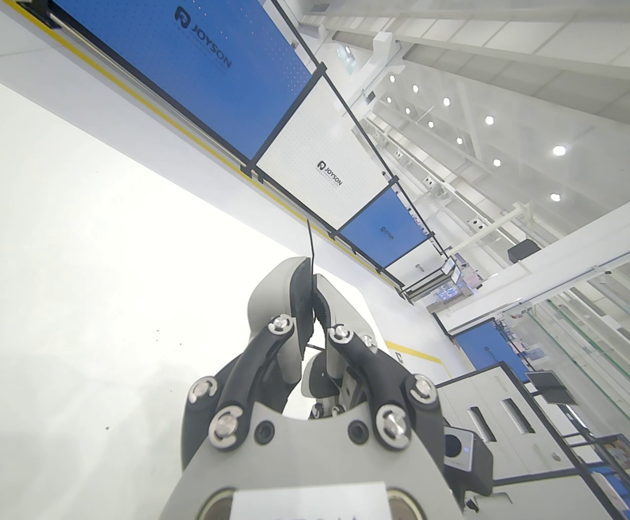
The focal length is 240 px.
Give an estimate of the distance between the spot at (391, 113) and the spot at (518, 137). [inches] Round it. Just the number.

130

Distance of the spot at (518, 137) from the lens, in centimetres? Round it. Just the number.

394

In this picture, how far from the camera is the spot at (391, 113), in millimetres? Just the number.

6099

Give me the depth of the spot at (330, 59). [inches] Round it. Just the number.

227

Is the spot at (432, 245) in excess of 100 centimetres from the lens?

Yes.

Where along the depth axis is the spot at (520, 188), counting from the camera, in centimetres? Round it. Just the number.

446

